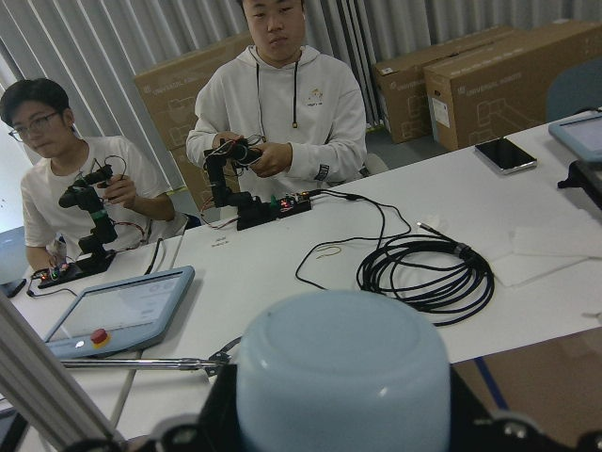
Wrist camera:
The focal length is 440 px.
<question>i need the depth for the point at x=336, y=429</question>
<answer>0.3 feet</answer>
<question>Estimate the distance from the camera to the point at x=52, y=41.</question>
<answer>9.5 feet</answer>
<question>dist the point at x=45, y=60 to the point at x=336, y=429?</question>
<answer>11.7 feet</answer>
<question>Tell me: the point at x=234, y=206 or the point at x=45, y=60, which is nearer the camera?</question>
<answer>The point at x=234, y=206</answer>
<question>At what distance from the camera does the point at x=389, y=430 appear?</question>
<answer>0.3 feet</answer>
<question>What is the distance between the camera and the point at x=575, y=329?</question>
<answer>2.0 feet</answer>
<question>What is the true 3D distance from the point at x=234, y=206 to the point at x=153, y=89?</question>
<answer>5.8 feet</answer>
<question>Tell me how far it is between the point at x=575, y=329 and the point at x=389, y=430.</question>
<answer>2.1 feet</answer>
